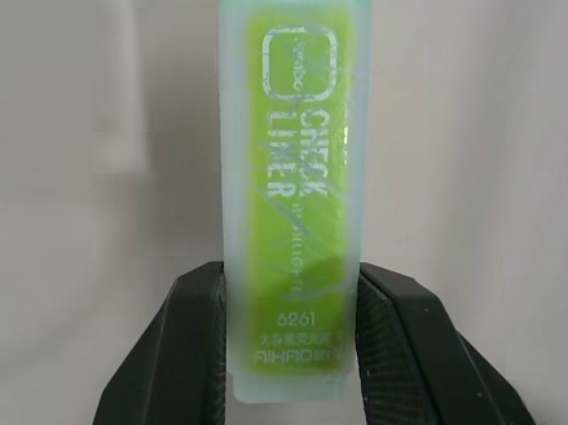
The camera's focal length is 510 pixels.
Seen from the camera, point [245, 368] lies at a depth of 9.0 cm.
Point [108, 9] lies at roughly 14.2 cm from the camera.
From the viewpoint of this photo, point [296, 74] is 7.8 cm away.
Relative to the camera, point [324, 202] sits at a depth of 8.3 cm.
The camera is separated from point [271, 337] by 8.8 cm.
